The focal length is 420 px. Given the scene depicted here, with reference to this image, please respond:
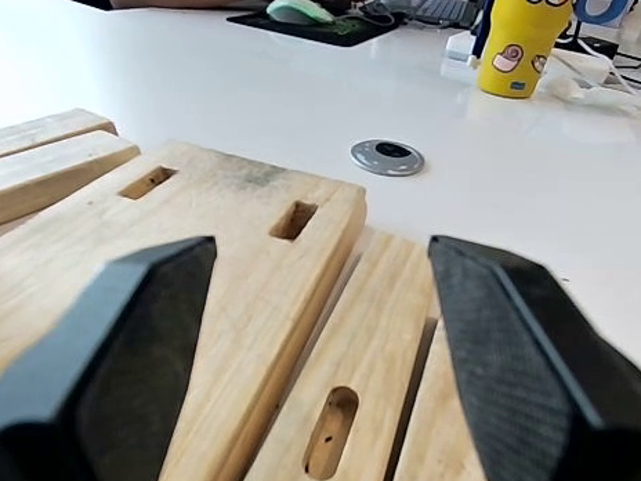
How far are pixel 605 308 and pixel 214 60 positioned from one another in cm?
47.0

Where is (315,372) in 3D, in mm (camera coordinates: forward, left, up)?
(144, 2, -45)

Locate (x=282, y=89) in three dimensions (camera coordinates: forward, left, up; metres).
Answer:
(0.443, 0.041, 0.161)

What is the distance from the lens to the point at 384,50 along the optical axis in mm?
637

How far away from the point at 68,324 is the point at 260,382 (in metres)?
0.08

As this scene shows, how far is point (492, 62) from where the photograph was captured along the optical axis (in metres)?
0.49

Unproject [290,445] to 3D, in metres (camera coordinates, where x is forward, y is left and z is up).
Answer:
(0.122, 0.009, -0.059)

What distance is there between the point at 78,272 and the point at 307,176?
0.13 m

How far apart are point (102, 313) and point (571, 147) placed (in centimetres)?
42.2

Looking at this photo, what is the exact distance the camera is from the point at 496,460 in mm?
71

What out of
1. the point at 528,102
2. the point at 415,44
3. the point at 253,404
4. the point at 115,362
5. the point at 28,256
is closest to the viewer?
the point at 115,362

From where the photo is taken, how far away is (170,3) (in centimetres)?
74.7

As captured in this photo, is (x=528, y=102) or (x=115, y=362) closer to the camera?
(x=115, y=362)

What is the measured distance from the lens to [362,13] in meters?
0.88

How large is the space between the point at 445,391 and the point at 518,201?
195 millimetres

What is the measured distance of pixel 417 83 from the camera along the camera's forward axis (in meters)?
0.51

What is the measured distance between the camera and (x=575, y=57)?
57.4cm

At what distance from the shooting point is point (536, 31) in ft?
1.50

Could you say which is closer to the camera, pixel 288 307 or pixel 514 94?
pixel 288 307

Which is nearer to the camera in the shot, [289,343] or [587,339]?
[587,339]

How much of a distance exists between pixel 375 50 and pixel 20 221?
1.813 feet

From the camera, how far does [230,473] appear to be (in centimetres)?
11.7

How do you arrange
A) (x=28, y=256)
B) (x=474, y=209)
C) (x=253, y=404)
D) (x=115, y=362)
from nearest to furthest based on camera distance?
(x=115, y=362) → (x=253, y=404) → (x=28, y=256) → (x=474, y=209)
